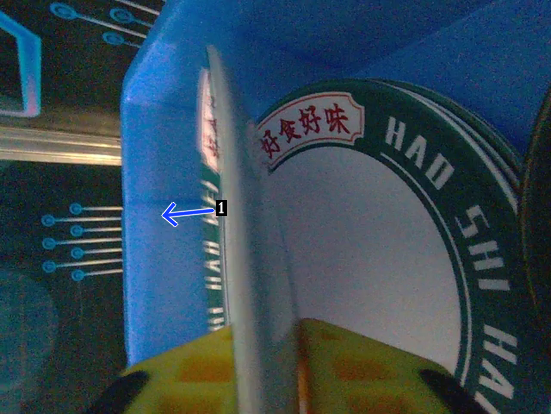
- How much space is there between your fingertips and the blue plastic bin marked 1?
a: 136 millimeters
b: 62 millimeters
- a
